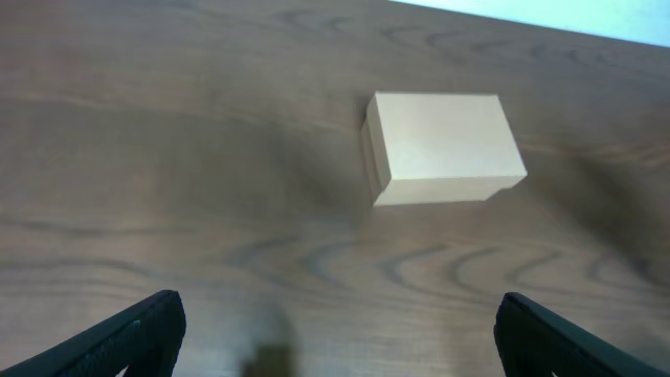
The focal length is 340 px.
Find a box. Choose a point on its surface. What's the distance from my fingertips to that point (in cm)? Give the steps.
Where the fingertips would meet: pixel (334, 309), depth ~ 9.5 cm
Box: pixel (441, 152), depth ~ 45.1 cm
Ahead = object depth - fingertip depth = 45.1 - 9.5 = 35.6 cm
Right of the fingertips ~ 13.7 cm
Down from the fingertips ~ -8.2 cm
Distance = sqrt(ahead**2 + right**2 + down**2) = sqrt(35.6**2 + 13.7**2 + (-8.2)**2) = 39.0 cm
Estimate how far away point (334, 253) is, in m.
0.478
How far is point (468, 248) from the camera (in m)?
0.513
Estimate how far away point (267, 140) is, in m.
0.534
